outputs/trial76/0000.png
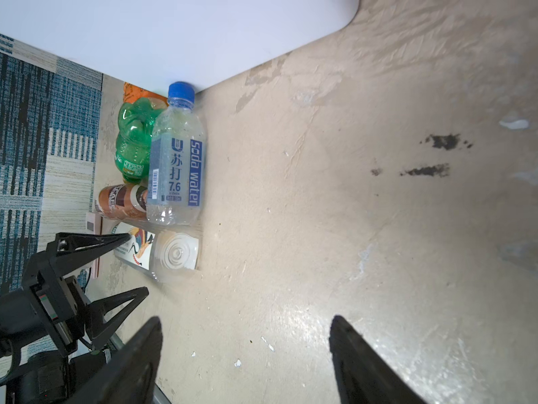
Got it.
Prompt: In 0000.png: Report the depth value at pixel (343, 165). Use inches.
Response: 7.2

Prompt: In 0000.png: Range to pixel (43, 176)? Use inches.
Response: 21.8

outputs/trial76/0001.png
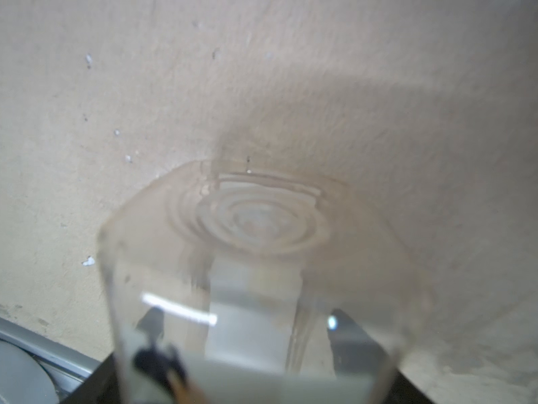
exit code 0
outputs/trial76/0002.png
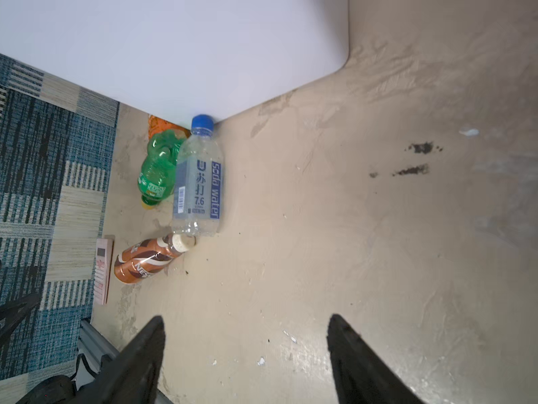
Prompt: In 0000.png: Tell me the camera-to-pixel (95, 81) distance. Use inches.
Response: 25.0

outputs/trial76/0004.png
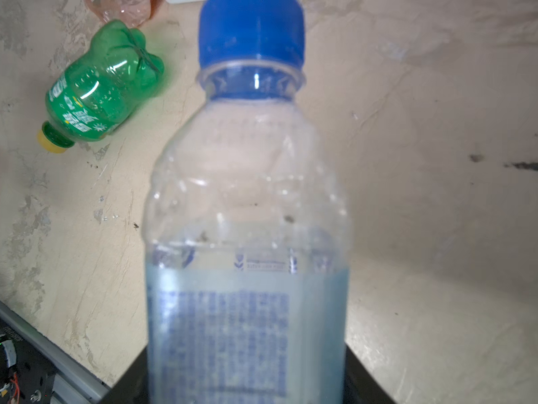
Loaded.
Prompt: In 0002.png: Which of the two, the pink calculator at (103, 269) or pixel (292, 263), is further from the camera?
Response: pink calculator at (103, 269)

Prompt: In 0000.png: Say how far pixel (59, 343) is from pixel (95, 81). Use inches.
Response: 27.8

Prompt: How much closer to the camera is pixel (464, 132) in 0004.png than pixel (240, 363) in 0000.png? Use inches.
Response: 2.8

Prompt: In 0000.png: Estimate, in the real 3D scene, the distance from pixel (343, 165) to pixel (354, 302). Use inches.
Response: 3.8

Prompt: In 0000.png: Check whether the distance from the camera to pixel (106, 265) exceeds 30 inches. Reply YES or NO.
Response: NO

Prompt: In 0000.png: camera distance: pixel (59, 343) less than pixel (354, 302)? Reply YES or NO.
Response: NO

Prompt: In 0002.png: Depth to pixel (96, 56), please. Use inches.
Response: 8.1

